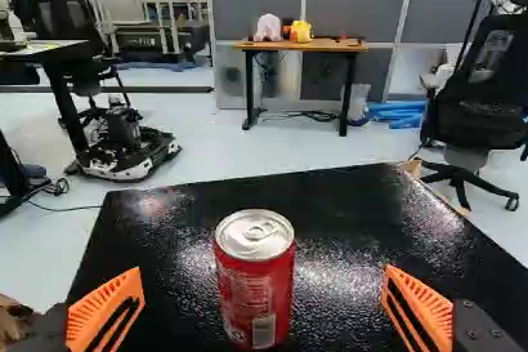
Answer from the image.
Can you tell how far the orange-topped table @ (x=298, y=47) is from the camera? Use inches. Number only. 91.1
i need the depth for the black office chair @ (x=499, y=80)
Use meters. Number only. 1.423
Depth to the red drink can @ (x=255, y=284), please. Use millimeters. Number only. 201
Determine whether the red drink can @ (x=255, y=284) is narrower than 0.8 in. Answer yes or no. no
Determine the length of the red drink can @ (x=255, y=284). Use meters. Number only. 0.109
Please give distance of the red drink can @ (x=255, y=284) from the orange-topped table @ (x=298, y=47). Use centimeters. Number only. 247.9
